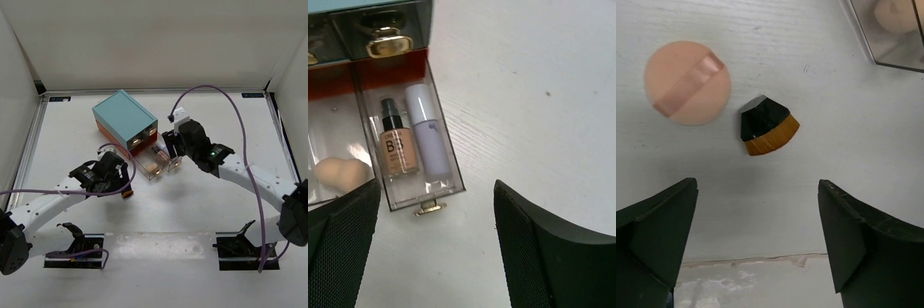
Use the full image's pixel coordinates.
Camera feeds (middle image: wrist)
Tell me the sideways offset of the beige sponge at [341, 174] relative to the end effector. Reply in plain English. Estimate: 10.6 cm left.
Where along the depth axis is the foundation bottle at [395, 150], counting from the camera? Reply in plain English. Roughly 27.7 cm.
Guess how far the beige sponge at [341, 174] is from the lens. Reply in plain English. 26.6 cm, roughly.
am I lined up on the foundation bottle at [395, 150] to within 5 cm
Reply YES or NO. NO
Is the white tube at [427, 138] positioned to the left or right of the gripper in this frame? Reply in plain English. Going by the photo, left.
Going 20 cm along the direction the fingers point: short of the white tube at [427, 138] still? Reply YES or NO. NO
